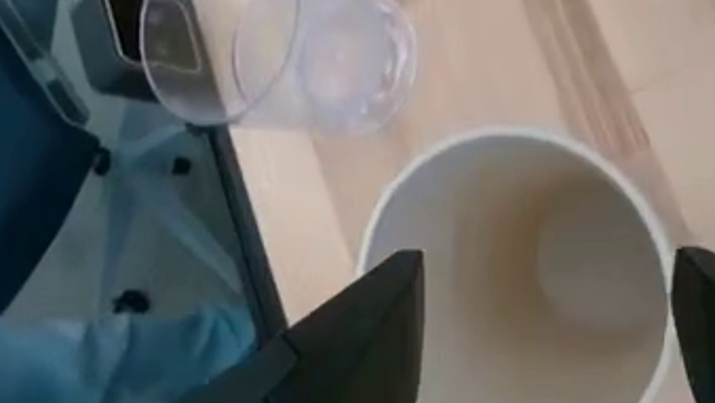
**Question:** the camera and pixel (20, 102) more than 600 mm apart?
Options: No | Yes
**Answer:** Yes

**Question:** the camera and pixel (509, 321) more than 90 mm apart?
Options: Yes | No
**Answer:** Yes

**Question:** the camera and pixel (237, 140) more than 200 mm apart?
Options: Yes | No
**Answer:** Yes

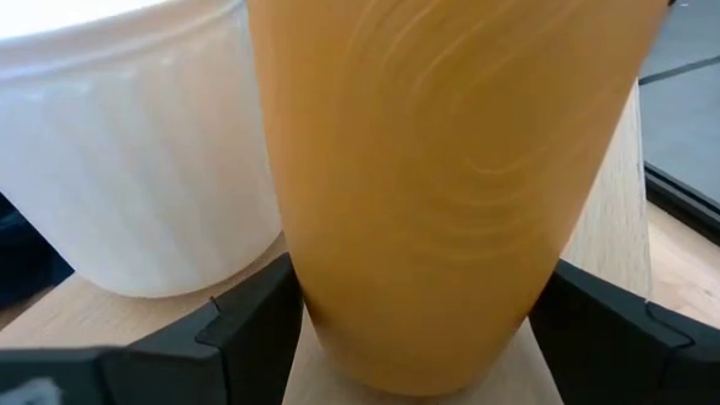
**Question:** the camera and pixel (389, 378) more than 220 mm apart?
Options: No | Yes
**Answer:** No

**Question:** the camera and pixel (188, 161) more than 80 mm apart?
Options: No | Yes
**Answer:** Yes

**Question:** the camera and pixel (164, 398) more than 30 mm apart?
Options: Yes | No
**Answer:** Yes

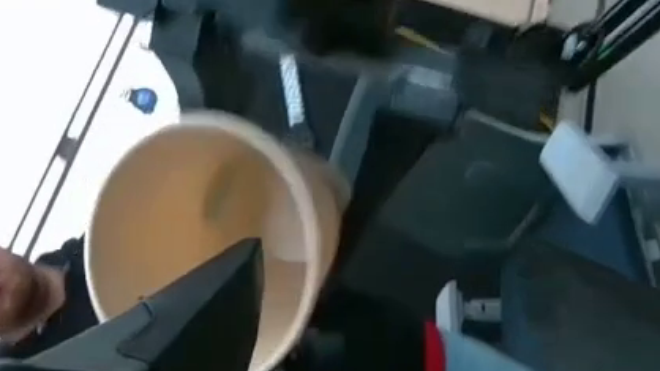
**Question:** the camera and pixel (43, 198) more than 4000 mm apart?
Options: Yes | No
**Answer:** No

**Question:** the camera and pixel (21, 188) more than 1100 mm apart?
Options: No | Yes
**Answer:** Yes

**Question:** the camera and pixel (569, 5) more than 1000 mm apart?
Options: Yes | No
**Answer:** Yes

